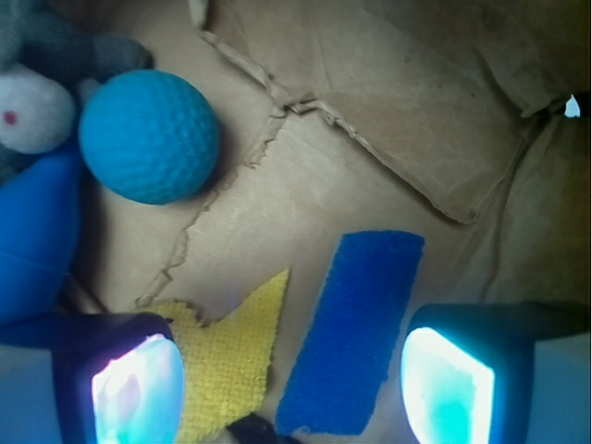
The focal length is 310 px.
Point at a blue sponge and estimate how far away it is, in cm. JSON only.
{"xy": [352, 329], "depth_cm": 9.2}
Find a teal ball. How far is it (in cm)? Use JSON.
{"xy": [148, 137], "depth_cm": 7.9}
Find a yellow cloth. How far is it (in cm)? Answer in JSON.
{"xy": [231, 362], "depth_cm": 10.5}
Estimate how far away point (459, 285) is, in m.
0.112
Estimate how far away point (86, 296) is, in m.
0.112
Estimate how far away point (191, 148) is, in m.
0.085
